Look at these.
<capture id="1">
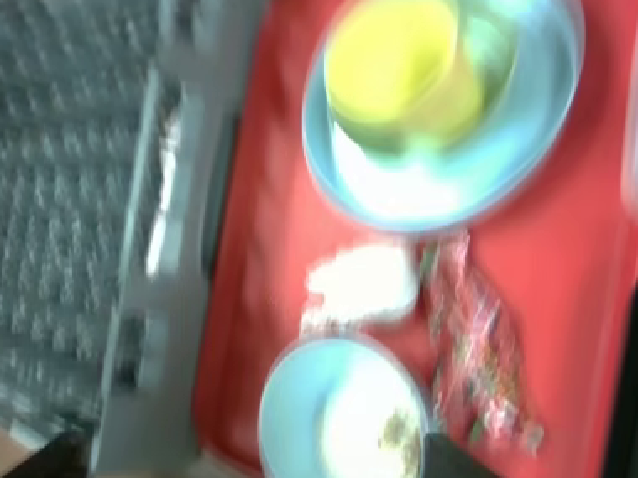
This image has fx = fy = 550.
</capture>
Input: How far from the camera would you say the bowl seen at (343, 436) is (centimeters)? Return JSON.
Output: {"answer_cm": 36.8}
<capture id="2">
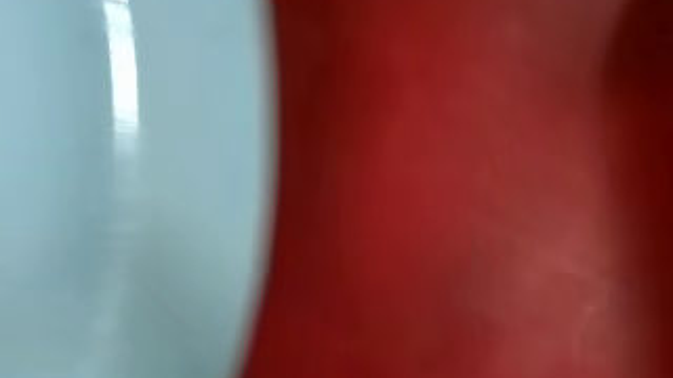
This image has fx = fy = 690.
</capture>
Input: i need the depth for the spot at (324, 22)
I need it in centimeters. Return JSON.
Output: {"answer_cm": 9.3}
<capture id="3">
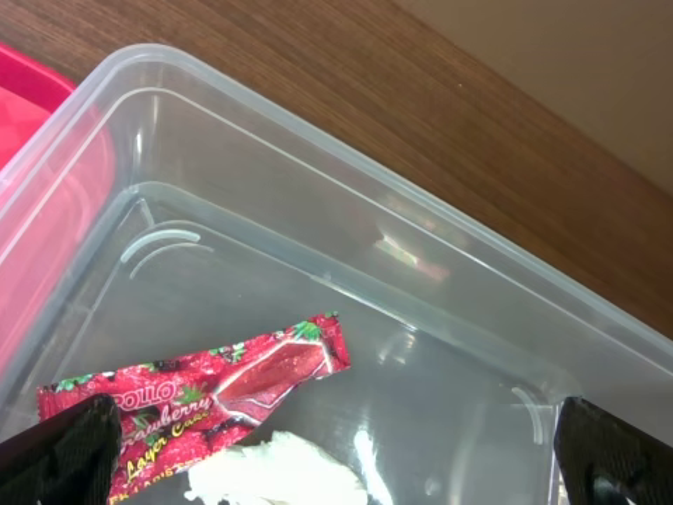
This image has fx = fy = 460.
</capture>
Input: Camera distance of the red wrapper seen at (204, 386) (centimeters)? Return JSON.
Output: {"answer_cm": 19.2}
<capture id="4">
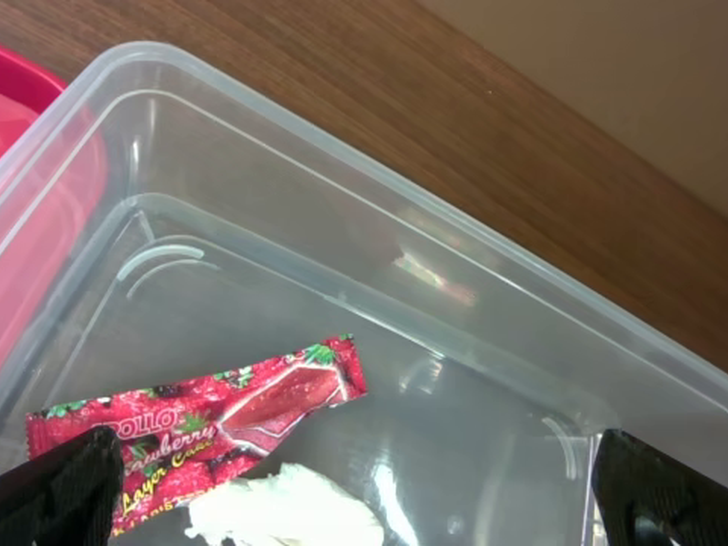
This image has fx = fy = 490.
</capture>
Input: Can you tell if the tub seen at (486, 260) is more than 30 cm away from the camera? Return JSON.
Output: {"answer": false}
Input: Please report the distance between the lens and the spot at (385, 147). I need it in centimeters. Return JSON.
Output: {"answer_cm": 30.4}
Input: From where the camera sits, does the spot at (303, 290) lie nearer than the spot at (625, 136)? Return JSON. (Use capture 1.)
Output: {"answer": false}
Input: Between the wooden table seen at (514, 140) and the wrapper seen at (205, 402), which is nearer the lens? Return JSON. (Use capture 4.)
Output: {"answer": "wrapper"}
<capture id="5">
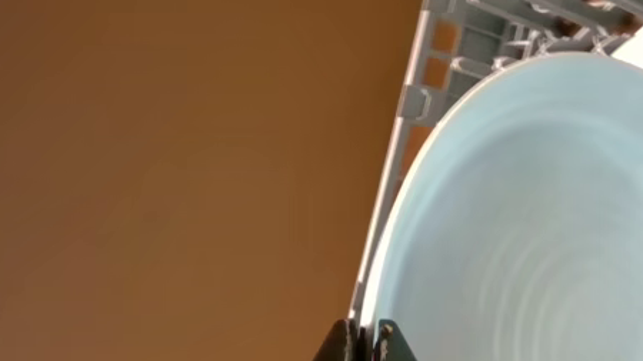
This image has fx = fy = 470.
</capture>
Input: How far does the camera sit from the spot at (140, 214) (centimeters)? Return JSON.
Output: {"answer_cm": 59.2}
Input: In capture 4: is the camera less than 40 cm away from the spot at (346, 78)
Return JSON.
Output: {"answer": true}
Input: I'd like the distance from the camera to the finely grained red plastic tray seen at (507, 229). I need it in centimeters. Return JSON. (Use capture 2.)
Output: {"answer_cm": 10.6}
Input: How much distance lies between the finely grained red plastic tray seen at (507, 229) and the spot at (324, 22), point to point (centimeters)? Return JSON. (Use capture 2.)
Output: {"answer_cm": 4.2}
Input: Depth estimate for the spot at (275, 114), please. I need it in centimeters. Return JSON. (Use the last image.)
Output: {"answer_cm": 61.8}
